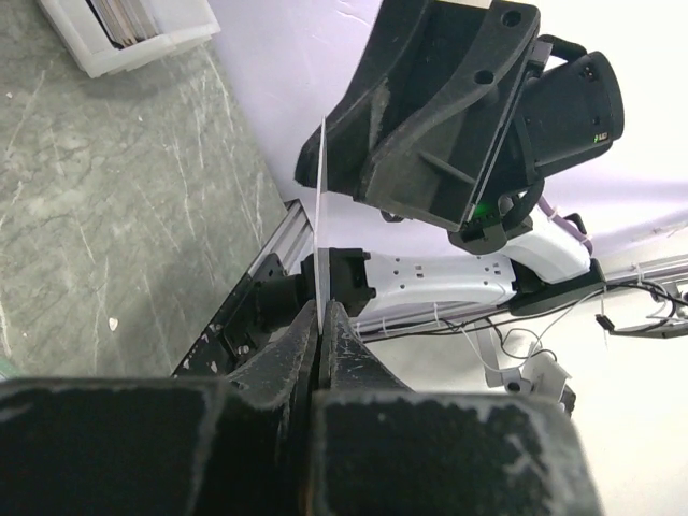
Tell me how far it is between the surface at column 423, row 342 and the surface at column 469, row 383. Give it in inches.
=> 6.7
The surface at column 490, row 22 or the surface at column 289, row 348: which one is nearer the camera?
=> surface at column 289, row 348
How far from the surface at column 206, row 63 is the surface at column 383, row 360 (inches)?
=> 33.8
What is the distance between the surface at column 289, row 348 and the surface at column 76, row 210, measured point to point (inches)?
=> 12.0
